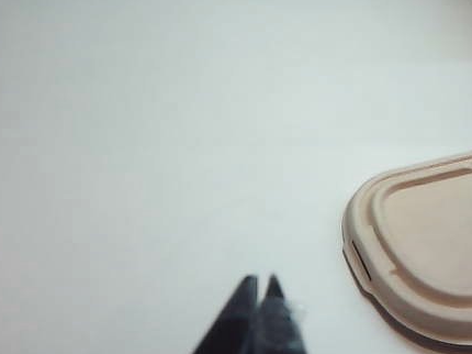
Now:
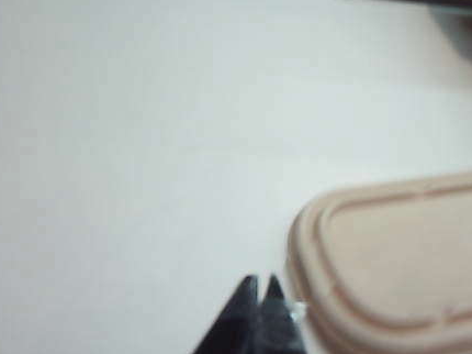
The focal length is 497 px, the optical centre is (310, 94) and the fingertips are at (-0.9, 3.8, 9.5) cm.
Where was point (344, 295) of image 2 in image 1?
[404, 274]
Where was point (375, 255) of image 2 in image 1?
[435, 232]
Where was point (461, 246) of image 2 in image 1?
out of view
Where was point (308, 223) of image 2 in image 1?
[362, 207]
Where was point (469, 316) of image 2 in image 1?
out of view
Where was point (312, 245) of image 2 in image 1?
[367, 228]
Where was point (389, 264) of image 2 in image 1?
[449, 240]
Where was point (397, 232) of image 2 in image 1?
[456, 207]
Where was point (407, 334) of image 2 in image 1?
out of view
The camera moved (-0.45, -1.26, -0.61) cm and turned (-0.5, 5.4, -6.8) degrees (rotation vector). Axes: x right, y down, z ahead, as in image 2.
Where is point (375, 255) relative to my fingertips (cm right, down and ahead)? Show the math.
Match in image 1: (435, 232)
Lens distortion: small
Corrected for the turn = (435, 232) rotated by (0.5, -5.4, 6.8) degrees = (370, 236)
Shift in y = 236 - 255 = -19 px
Pixels from centre = 236 - 94 = 142 px
Depth = (focal length · move down - pixels from centre · move ahead) / shift = (497 · (-1.26) - 142 · (-0.61)) / (-19) = (-626.22 - (-86.62)) / (-19) = -539.6 / (-19) = 28.4 cm
Right of the camera = (x - centre x) · depth / focal length = (375 - 310) · 28.4 / 497 = 3.7 cm
Down from the camera = (y - centre y) · depth / focal length = (255 - 94) · 28.4 / 497 = 9.2 cm
Offset = (right, down, depth) - fingertips = (3.7, 9.2, 28.4) - (-0.9, 3.8, 9.5) = (4.6, 5.4, 18.9) cm
Would closing now pinch that exact spot? no
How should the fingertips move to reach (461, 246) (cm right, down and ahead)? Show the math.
Match in image 1: out of view, so can't triangulate
Estimated depth ≈ 30.0 cm
Right of the camera = (x - centre x) · depth / focal length = (461 - 310) · 30.0 / 497 = 9.1 cm
Down from the camera = (y - centre y) · depth / focal length = (246 - 94) · 30.0 / 497 = 9.2 cm
Offset = (right, down, depth) - fingertips = (9.1, 9.2, 30.0) - (-0.9, 3.8, 9.5) = (10.0, 5.4, 20.5) cm
Would closing now pinch that exact spot? no
